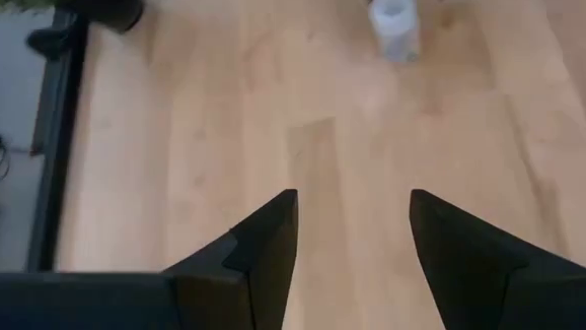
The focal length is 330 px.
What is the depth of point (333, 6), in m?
0.335
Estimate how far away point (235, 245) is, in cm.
6.8
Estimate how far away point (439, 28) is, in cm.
28.9
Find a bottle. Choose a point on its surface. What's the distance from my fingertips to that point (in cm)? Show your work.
Where the fingertips would meet: pixel (352, 208), depth ~ 11.0 cm
Bottle: pixel (392, 8), depth ~ 24.6 cm
Ahead = object depth - fingertip depth = 24.6 - 11.0 = 13.6 cm
Right of the fingertips ~ 4.3 cm
Down from the fingertips ~ -12.6 cm
Distance = sqrt(ahead**2 + right**2 + down**2) = sqrt(13.6**2 + 4.3**2 + (-12.6)**2) = 19.0 cm
